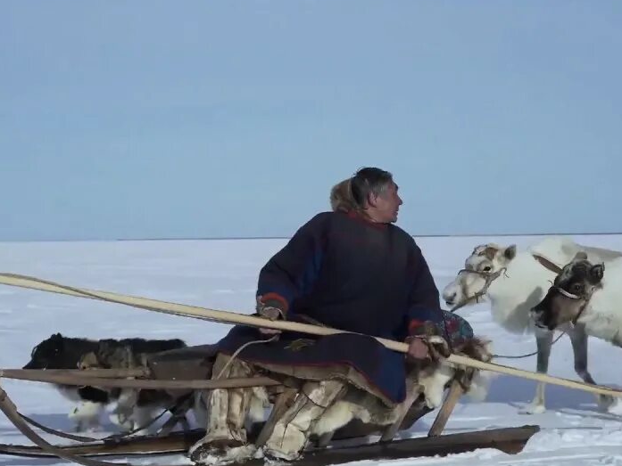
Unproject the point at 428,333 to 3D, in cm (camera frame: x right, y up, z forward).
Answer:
(70, -60, 629)

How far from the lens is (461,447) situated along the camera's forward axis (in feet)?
21.8

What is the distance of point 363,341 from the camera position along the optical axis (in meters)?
5.98

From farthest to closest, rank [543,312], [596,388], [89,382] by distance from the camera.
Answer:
[543,312] → [596,388] → [89,382]

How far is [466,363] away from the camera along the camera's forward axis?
6.37 meters

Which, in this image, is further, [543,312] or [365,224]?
[543,312]

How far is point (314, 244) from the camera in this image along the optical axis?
6129 mm

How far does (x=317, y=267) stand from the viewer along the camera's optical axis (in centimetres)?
618

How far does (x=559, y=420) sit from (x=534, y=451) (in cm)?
164

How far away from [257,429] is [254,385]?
0.69 metres

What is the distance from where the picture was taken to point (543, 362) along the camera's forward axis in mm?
9741

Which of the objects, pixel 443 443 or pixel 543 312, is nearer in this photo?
pixel 443 443

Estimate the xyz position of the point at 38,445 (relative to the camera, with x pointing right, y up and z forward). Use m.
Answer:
(-1.41, -1.10, 5.52)

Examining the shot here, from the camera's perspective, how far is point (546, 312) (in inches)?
334

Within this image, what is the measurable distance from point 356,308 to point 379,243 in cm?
41

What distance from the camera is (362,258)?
6.19m

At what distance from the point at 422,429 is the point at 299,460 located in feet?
6.83

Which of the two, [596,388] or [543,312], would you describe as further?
[543,312]

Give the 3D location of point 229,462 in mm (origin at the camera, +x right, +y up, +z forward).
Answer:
(-454, -1288, 5953)

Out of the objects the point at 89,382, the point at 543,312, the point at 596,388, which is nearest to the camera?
the point at 89,382

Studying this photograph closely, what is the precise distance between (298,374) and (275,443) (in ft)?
1.49

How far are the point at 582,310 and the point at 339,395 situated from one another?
9.92ft

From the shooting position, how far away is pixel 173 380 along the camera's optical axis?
5.92 metres
